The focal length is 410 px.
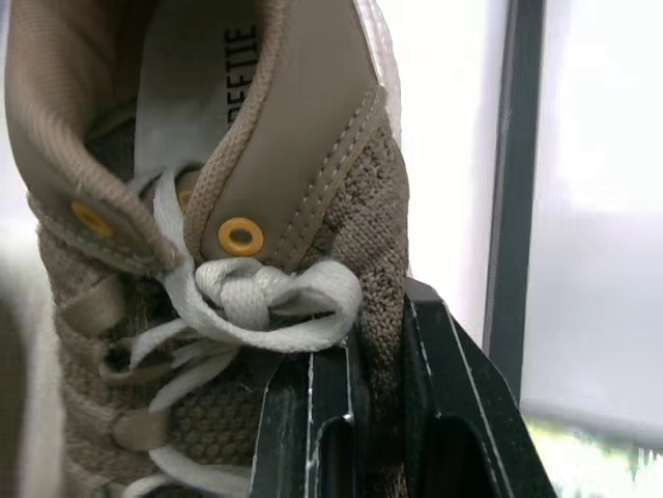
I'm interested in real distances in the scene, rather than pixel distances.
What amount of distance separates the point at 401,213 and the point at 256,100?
0.108ft

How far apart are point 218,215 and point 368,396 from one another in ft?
0.139

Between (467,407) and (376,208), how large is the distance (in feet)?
0.121

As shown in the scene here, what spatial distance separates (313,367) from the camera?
0.220ft

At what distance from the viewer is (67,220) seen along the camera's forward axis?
0.236 feet

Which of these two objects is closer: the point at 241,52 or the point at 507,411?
the point at 507,411

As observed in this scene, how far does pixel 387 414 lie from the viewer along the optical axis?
0.248 feet

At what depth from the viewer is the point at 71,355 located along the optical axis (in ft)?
0.273

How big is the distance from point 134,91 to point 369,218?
0.208 feet

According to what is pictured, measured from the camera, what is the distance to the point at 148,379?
80 millimetres

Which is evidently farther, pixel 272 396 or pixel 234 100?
pixel 234 100

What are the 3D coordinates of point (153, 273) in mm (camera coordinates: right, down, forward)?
(-32, 4, 74)

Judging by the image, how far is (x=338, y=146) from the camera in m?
0.074

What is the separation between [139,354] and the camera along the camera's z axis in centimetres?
7.6

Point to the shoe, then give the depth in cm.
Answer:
[208,208], 7.2 cm

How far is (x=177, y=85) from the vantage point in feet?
0.312

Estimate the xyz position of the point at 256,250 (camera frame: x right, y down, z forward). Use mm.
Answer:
(-13, 0, 75)

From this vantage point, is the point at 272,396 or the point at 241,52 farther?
the point at 241,52
